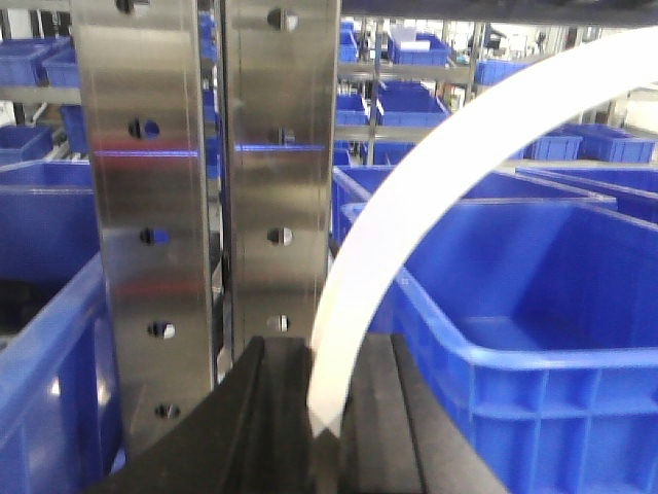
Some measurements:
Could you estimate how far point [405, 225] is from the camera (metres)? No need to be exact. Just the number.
0.10
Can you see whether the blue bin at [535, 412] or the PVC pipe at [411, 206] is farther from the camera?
blue bin
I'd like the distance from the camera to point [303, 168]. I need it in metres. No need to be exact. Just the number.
0.24
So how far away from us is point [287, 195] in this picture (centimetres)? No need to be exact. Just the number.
24
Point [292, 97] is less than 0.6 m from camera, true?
Yes
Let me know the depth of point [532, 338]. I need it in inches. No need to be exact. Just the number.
25
